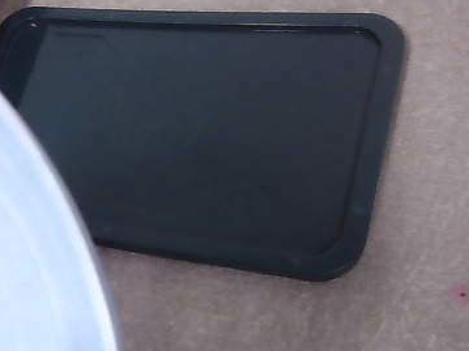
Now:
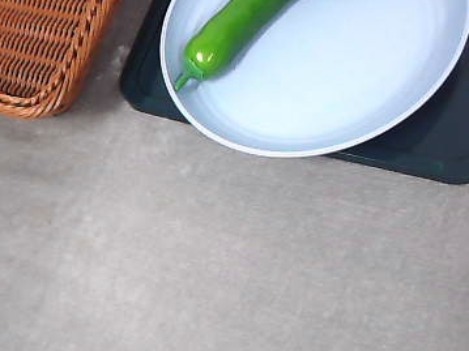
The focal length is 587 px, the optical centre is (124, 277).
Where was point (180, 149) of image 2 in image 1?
hidden
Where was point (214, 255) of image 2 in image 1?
out of view
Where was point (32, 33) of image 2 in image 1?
out of view
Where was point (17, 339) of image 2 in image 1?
out of view
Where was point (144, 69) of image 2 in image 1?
out of view
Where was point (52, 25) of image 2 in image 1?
out of view
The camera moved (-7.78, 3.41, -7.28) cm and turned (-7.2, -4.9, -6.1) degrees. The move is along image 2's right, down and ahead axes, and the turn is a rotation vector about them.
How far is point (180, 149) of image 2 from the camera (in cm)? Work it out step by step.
In image 1: hidden, so can't triangulate
Depth ≈ 43.6 cm
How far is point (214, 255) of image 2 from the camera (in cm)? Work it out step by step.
In image 1: out of view, so can't triangulate
Depth ≈ 40.7 cm
